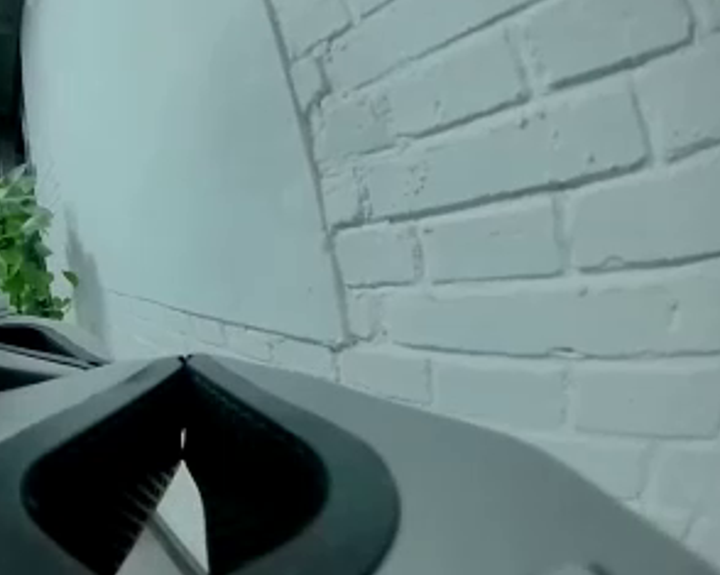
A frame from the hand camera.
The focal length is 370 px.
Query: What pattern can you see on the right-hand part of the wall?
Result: Painted brickwork
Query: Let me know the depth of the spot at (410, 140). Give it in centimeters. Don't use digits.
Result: thirty-three centimetres
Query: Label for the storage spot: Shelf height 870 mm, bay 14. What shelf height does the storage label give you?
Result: 870 mm
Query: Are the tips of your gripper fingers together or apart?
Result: The tips of your gripper fingers are together.
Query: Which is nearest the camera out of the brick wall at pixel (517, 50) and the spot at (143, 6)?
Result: the brick wall at pixel (517, 50)
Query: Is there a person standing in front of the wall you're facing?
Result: No, there's nobody in front of the wall.
